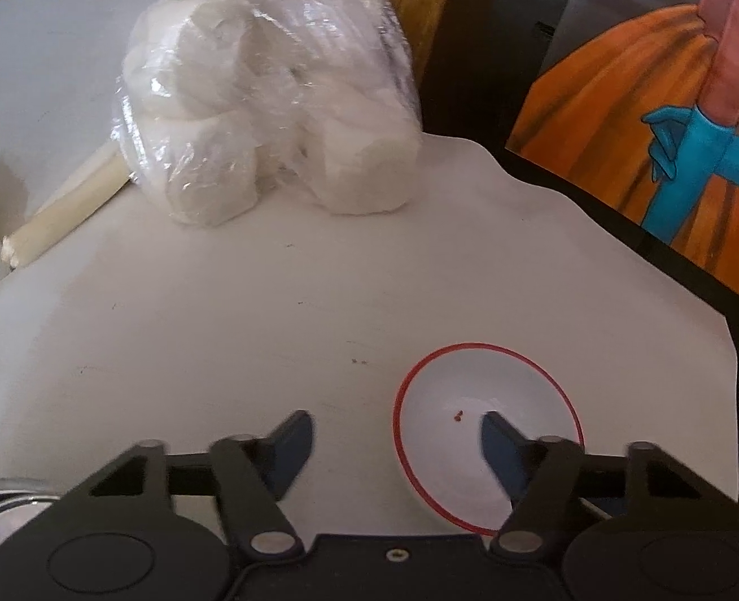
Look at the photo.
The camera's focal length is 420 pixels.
**Question:** Is pixel (442, 96) nearer the camera than pixel (385, 481) is?
**Answer:** no

**Question:** distance camera pixel (214, 422)
(Unit: inches)
**Answer:** Around 7.0 inches.

**Question:** I need the depth offset of pixel (371, 290) relative to pixel (448, 393), please. (Unit: inches)
**Answer:** 2.0 inches behind.

**Question:** Is the camera closer to pixel (99, 317) than to pixel (659, 35)?
**Answer:** yes

**Question:** how far apart pixel (214, 422) and pixel (99, 317)
(Unit: inches)
**Answer:** My estimate is 3.6 inches.

**Question:** What is the true 3D distance from pixel (442, 96) to pixel (371, 290)? (Unit: inches)
**Answer:** I get 13.3 inches.

